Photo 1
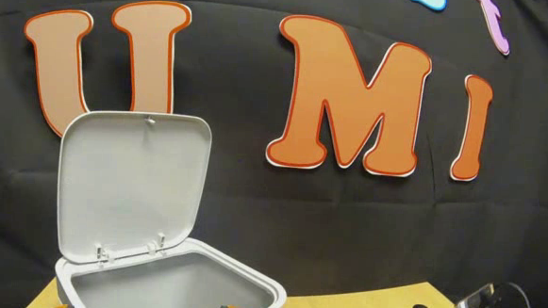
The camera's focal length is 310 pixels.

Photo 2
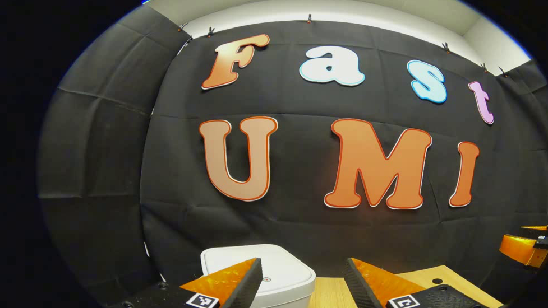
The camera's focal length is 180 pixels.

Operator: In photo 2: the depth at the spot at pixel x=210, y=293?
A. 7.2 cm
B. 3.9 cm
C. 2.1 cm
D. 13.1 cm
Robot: A.
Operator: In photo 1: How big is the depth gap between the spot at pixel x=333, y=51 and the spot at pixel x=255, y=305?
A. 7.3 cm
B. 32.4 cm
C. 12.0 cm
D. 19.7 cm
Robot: D.
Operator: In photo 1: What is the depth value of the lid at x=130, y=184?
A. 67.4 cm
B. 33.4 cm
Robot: B.
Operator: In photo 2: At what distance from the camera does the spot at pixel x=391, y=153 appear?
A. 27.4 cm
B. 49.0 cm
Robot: B.
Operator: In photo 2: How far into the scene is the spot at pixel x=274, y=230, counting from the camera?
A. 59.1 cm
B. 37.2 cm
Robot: A.
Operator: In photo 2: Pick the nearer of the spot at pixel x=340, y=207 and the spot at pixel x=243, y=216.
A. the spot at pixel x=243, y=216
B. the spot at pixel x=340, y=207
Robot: B.
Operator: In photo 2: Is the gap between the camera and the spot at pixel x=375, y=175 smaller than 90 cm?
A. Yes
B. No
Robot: A.
